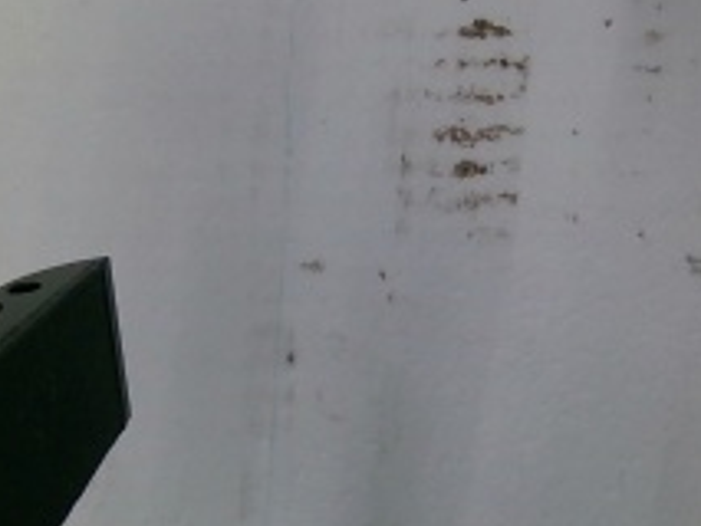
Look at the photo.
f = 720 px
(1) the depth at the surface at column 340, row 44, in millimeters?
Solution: 234 mm.
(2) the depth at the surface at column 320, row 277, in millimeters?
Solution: 237 mm.
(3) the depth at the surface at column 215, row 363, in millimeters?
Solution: 242 mm.
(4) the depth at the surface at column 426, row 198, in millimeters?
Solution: 232 mm.
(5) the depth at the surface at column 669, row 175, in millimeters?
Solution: 222 mm.
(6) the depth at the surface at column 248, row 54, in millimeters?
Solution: 238 mm.
